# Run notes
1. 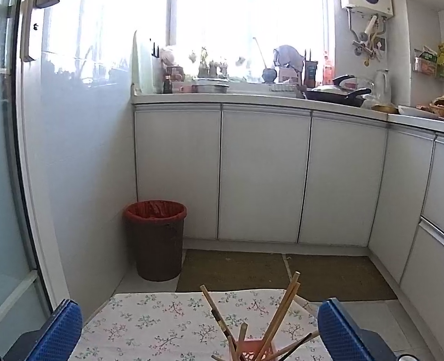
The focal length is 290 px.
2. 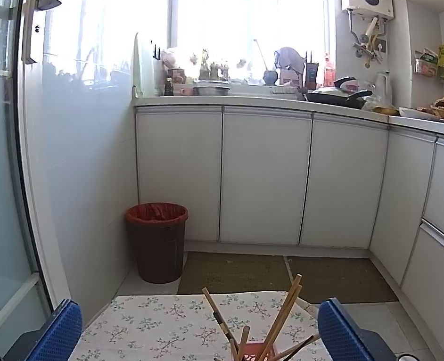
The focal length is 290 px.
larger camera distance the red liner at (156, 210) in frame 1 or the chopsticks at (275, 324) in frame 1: The red liner.
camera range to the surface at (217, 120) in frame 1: 4.2 ft.
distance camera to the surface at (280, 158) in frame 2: 4.3 ft.
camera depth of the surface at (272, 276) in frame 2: 4.1 ft.
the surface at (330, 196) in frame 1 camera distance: 4.4 ft.
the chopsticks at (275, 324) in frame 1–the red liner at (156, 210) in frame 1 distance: 3.2 ft.
